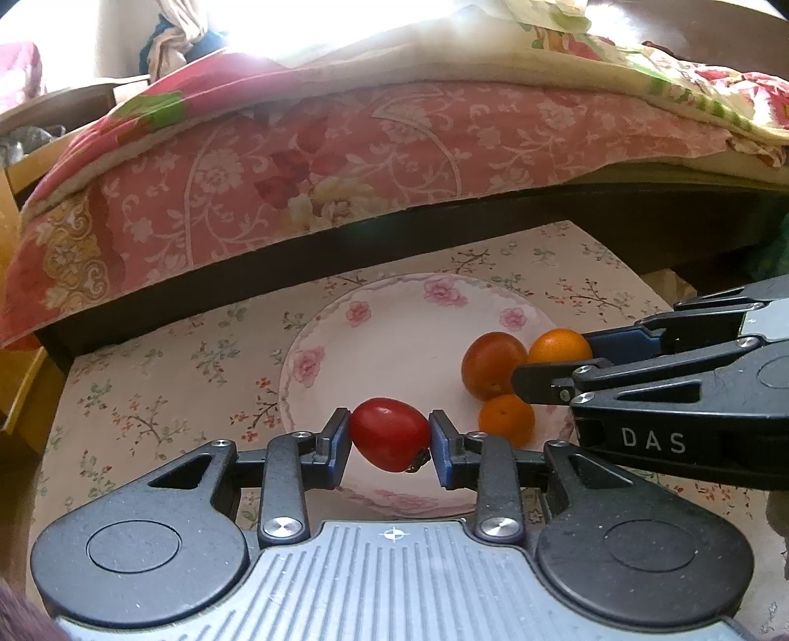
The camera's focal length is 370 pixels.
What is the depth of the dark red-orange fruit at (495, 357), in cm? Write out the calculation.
Physical size ≈ 4.3 cm
Endpoints: (477, 399), (506, 333)
Size in the image = √((506 - 477)² + (399 - 333)²) = 72 px
Depth = focal length · physical size / size in the image = 370 · 4.3 / 72 = 22.1 cm
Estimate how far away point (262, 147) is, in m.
0.26
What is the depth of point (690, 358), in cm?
8.4
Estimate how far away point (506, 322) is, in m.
0.26
